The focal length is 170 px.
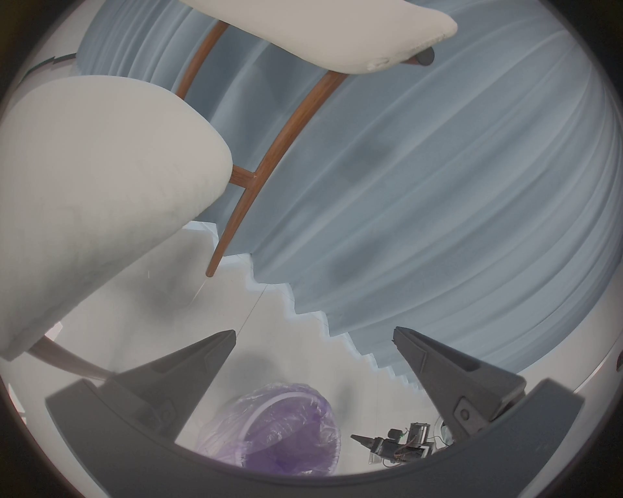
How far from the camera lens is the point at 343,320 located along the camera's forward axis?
663 mm

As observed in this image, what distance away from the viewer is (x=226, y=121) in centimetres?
32.1

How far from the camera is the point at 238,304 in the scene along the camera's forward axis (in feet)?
1.732

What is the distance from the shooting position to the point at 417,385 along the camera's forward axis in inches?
36.05

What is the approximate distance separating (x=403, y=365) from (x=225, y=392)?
36.72 inches

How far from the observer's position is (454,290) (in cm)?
50.1

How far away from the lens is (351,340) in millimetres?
784

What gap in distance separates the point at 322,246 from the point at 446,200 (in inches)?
14.27

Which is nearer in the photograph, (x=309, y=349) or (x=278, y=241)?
(x=278, y=241)

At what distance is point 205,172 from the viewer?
0.151m

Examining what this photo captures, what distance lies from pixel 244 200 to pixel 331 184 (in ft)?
0.721

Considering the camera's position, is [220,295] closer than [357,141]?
No

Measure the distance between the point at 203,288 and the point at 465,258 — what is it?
0.819m

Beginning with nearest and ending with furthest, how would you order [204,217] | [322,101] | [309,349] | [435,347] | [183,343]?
1. [435,347]
2. [322,101]
3. [183,343]
4. [204,217]
5. [309,349]

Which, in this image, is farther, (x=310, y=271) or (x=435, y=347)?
(x=310, y=271)

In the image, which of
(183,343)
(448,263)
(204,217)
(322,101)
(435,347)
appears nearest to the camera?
(435,347)

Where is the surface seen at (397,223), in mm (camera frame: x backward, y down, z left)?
(-438, -73, -242)

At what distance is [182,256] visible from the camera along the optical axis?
46.8 cm

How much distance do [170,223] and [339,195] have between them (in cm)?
34.4

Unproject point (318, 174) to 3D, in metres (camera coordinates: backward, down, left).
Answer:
(-0.416, -0.194, -0.017)

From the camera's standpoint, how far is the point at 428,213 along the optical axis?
1.220 ft

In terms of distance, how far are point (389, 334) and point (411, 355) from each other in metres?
0.720

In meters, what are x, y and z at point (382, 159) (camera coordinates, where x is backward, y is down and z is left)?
(-0.315, -0.191, -0.150)
